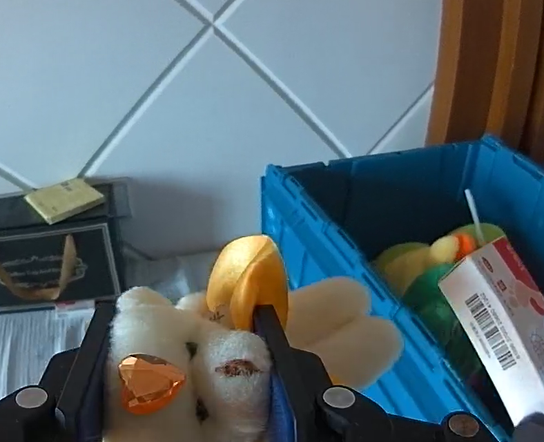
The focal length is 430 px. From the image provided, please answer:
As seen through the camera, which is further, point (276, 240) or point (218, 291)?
point (276, 240)

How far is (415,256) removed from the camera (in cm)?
45.3

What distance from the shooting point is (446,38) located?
2.321 feet

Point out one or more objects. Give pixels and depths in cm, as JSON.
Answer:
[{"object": "blue crate", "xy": [305, 231], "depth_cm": 42.4}, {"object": "cream plush bear", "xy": [188, 396], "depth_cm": 9.1}, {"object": "yellow notepad", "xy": [64, 199], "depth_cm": 62.5}, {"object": "black gift box", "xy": [40, 257], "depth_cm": 61.0}, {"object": "ointment box", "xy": [513, 342], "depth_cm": 15.0}]

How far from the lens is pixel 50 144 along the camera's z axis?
64.6 centimetres

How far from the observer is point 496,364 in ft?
0.51

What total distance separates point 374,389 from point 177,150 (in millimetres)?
553

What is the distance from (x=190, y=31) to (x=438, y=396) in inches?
24.20

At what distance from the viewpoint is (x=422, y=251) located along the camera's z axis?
44.9 cm

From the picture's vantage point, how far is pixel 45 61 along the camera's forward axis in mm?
571

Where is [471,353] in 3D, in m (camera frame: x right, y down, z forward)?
(0.178, 0.113, 0.331)

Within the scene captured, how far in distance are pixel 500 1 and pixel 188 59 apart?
0.61 meters

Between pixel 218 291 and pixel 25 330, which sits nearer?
pixel 218 291

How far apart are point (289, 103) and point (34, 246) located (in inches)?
20.01

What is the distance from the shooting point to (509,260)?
0.569 ft

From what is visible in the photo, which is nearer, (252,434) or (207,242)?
(252,434)

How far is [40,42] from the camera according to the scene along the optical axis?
0.55 meters

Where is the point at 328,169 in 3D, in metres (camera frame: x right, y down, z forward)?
(0.073, -0.065, 0.541)
